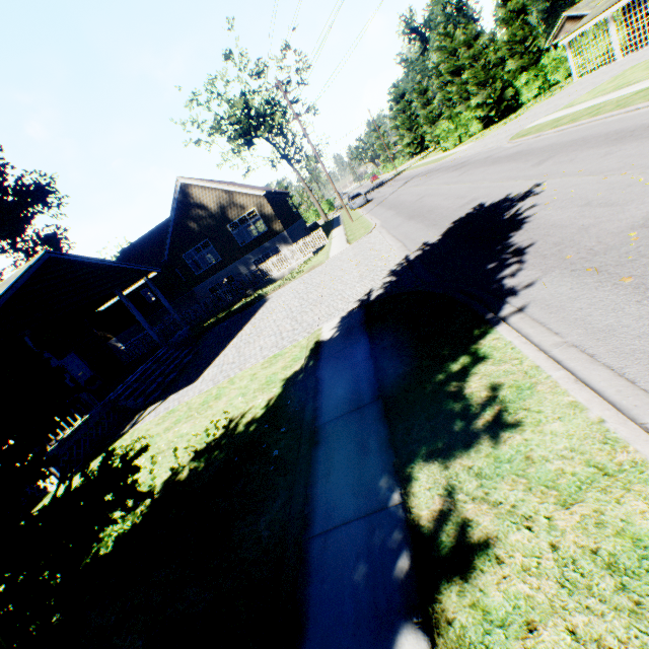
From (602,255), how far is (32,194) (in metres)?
43.5

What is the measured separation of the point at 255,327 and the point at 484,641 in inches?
506

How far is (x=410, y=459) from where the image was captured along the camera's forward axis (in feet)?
11.9

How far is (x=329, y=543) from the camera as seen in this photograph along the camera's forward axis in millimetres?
3297

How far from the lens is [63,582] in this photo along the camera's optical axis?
8.35ft

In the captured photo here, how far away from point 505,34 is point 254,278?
1586 inches

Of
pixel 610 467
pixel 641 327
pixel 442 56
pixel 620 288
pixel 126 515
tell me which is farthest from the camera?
pixel 442 56

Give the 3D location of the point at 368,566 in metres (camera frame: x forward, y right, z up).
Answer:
(2.89, 0.39, -2.16)

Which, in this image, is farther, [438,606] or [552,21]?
[552,21]

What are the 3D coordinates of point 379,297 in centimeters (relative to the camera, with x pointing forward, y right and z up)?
(856, 146, 71)

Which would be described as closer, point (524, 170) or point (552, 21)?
point (524, 170)

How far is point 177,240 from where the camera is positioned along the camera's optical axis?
2820 centimetres

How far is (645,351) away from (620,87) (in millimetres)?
20321

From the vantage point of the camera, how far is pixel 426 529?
2.88 meters

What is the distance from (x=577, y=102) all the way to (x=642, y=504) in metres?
24.8

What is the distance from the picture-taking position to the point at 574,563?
218 centimetres

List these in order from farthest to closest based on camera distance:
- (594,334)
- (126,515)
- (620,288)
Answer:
(126,515) → (620,288) → (594,334)

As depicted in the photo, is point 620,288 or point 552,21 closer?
point 620,288

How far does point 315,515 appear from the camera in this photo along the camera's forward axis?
368cm

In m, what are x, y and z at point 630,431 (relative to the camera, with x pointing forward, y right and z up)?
(2.68, 2.52, -0.88)

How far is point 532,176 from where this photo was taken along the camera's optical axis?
1078cm

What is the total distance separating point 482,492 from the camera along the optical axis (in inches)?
114

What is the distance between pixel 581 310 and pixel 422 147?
6333 centimetres
